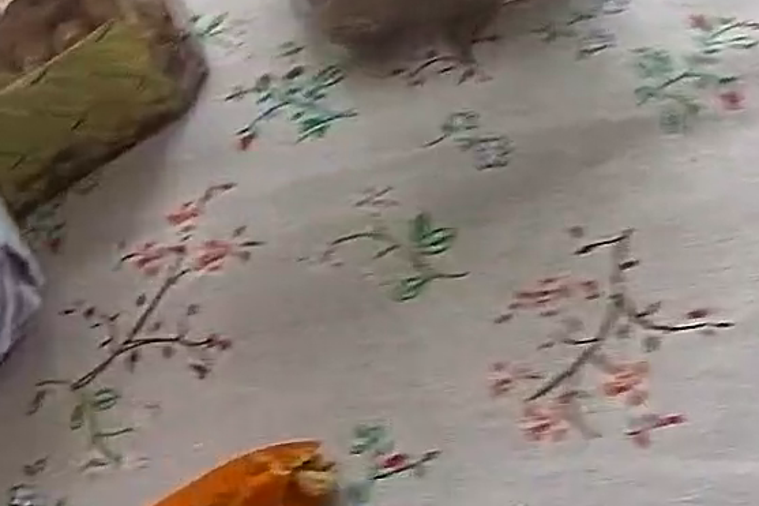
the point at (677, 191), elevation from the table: 0.0cm.
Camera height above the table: 17.7cm.
